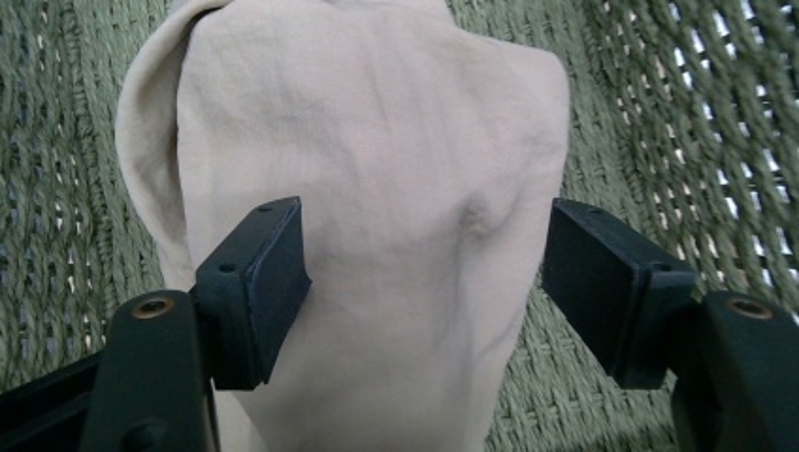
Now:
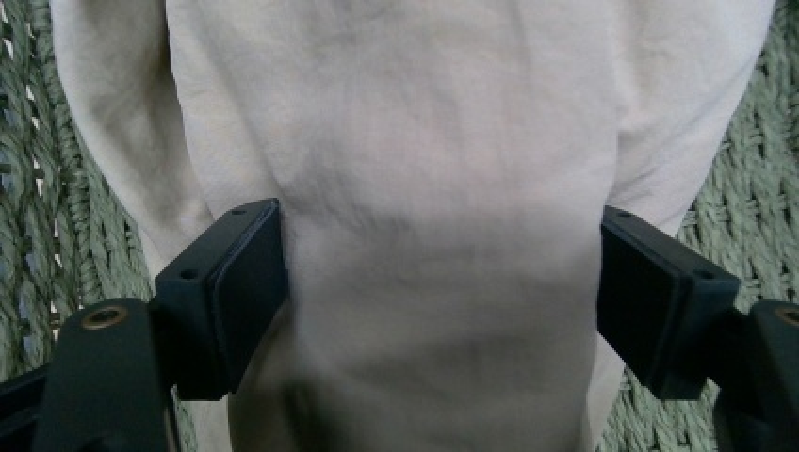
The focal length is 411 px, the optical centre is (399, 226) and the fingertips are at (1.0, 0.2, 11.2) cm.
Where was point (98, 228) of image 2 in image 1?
[119, 259]
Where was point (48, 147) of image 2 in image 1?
[84, 199]
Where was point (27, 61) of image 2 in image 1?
[72, 137]
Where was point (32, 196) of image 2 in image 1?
[75, 234]
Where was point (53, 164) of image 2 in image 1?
[88, 211]
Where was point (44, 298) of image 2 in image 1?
[81, 310]
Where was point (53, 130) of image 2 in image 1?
[88, 187]
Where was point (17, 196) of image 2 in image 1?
[66, 234]
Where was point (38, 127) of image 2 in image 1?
[78, 184]
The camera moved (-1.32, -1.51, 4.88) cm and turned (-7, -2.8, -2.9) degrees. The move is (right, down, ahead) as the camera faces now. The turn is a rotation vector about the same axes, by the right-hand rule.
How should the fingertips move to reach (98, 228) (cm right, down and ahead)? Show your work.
In image 1: (119, 259)
Lens distortion: small
With the camera's turn undone = (119, 259) rotated by (7, 2.8, 2.9) degrees = (148, 195)
Parallax in x = 148 - 98 = 50 px
Pixels from centre = 148 - 399 = -251 px
Depth = (focal length · move right - pixels from centre · move ahead) / parallax = (411 · (-1.32) - (-251) · 4.88) / 50 = (-542.52 - (-1224.88)) / 50 = 682.36 / 50 = 13.6 cm
Right of the camera = (x - centre x) · depth / focal length = (98 - 399) · 13.6 / 411 = -10.0 cm
Down from the camera = (y - centre y) · depth / focal length = (228 - 226) · 13.6 / 411 = 0.1 cm
From the fingertips = (right, down, depth) - fingertips = (-10.0, 0.1, 13.6) - (1.0, 0.2, 11.2) = (-11.0, -0.1, 2.4) cm
Would closing now pinch that exact spot? no
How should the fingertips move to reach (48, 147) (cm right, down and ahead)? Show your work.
In image 1: (84, 199)
Lens distortion: small
With the camera's turn undone = (84, 199) rotated by (7, 2.8, 2.9) degrees = (113, 135)
Parallax in x = 113 - 48 = 65 px
Pixels from centre = 113 - 399 = -286 px
Depth = (focal length · move right - pixels from centre · move ahead) / parallax = (411 · (-1.32) - (-286) · 4.88) / 65 = (-542.52 - (-1395.68)) / 65 = 853.16 / 65 = 13.1 cm
Right of the camera = (x - centre x) · depth / focal length = (48 - 399) · 13.1 / 411 = -11.2 cm
Down from the camera = (y - centre y) · depth / focal length = (147 - 226) · 13.1 / 411 = -2.5 cm
From the fingertips = (right, down, depth) - fingertips = (-11.2, -2.5, 13.1) - (1.0, 0.2, 11.2) = (-12.2, -2.7, 1.9) cm
Would closing now pinch that exact spot? no
